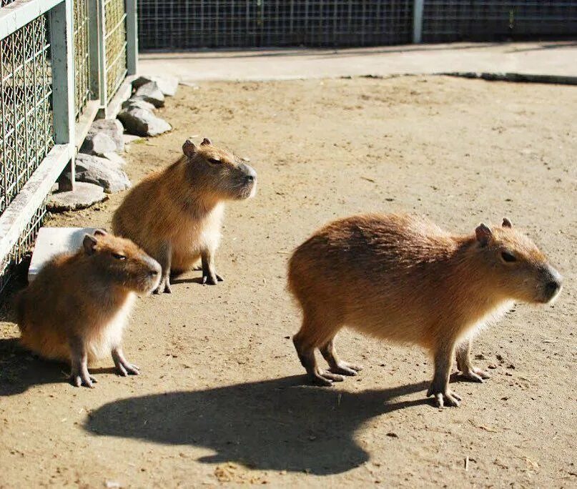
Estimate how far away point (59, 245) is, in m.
5.027
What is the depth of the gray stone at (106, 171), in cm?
672.3
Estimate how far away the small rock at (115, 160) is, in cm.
730.1
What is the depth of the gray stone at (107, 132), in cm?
755.5
